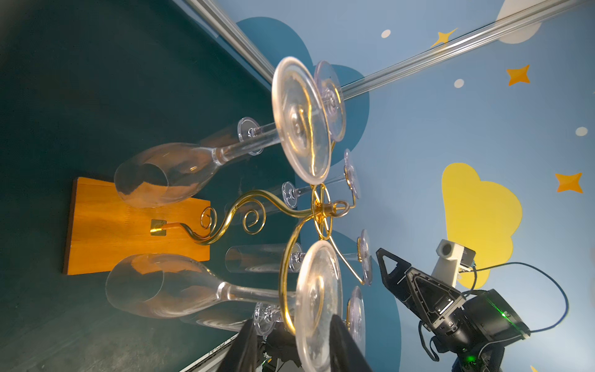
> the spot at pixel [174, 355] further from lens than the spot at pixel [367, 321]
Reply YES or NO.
NO.
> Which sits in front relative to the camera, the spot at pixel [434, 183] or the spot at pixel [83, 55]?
spot at pixel [83, 55]
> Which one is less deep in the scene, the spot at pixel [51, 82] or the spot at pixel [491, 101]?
spot at pixel [51, 82]
